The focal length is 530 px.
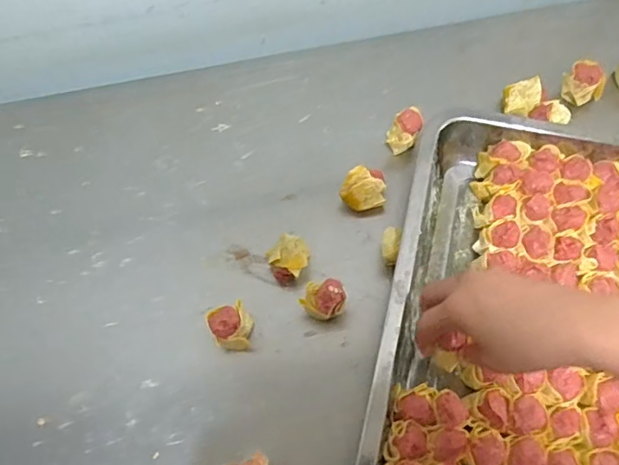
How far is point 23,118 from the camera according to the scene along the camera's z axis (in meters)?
0.59

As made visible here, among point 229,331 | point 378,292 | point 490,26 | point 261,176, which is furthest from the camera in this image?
point 490,26

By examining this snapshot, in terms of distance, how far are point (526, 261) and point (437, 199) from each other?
0.10 metres

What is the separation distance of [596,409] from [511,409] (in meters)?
0.07

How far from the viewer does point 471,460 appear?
1.305 feet

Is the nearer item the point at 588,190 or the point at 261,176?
the point at 588,190

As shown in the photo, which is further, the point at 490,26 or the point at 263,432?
the point at 490,26

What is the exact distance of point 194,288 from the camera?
497 mm

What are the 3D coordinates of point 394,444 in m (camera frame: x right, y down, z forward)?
(0.065, 0.160, 0.403)

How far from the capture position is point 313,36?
62.5 centimetres

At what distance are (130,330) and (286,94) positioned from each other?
296 mm

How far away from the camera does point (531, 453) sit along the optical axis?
394 millimetres

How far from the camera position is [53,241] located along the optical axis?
1.736ft

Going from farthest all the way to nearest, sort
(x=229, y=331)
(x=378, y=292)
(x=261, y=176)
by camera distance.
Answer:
(x=261, y=176), (x=378, y=292), (x=229, y=331)

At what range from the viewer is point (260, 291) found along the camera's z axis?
0.49m

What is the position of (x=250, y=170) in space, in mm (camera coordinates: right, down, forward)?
(-60, -64, 550)

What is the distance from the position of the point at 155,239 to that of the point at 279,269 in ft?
0.45

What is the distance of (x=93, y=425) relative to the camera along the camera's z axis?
0.45 meters

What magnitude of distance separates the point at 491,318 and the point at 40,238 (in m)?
0.43

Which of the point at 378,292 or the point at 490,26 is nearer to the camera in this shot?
the point at 378,292

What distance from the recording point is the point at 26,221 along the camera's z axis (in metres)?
0.54

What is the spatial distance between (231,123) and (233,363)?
0.25 m

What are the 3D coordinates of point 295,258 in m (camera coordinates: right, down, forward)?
(-0.013, 0.023, 0.473)
